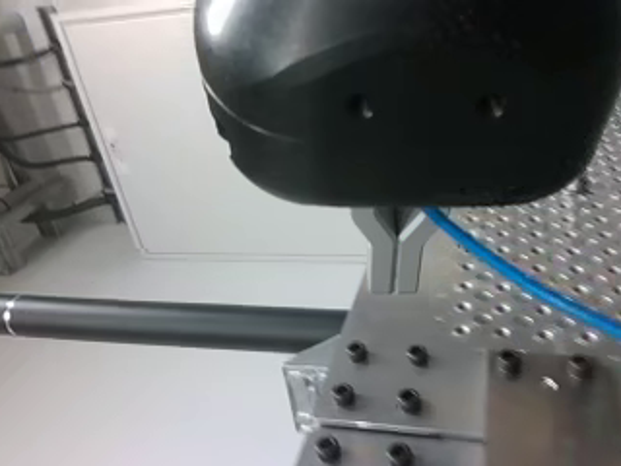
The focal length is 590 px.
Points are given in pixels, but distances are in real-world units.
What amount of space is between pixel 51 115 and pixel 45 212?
1.058 ft

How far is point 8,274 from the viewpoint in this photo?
1882mm

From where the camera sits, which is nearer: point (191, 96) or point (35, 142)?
point (191, 96)

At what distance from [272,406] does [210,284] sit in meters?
0.53

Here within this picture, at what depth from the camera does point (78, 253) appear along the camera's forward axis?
1930 millimetres

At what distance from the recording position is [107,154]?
5.551 ft

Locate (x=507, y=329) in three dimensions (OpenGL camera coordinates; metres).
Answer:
(0.099, -0.048, -0.291)

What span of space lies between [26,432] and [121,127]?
0.80m

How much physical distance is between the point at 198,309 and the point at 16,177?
1.84 meters

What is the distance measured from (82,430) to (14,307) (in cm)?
92.2

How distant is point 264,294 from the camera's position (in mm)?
1564

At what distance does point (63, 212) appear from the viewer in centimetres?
202.8

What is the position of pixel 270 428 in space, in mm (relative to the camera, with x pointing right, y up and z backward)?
(-78, -383, -1156)

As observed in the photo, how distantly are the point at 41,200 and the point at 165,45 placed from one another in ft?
2.75

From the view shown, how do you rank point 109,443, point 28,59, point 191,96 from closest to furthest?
point 109,443, point 191,96, point 28,59

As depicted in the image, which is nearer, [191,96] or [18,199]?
[191,96]

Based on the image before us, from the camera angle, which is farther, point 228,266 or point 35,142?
point 35,142

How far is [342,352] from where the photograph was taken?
0.29 m

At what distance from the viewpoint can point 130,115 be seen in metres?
1.60

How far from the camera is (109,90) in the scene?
5.204 feet

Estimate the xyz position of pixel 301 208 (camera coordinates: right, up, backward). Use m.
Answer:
(-0.023, 0.065, -1.599)

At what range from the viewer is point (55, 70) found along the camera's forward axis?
1.85 metres

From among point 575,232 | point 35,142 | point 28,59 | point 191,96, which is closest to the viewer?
point 575,232
